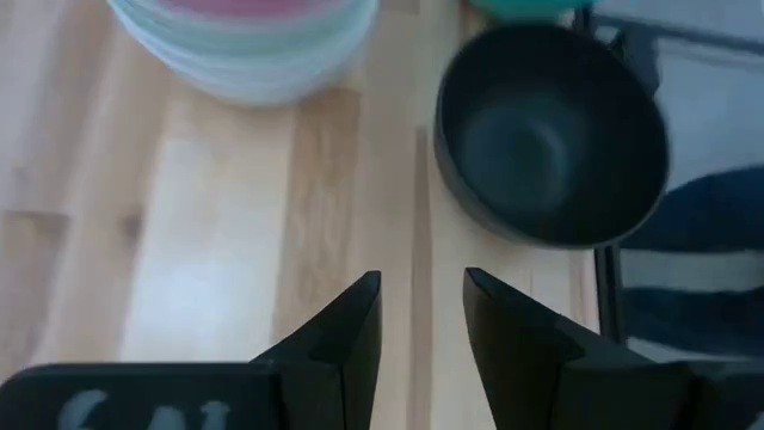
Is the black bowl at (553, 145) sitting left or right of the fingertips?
right
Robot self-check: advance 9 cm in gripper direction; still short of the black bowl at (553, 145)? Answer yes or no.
yes
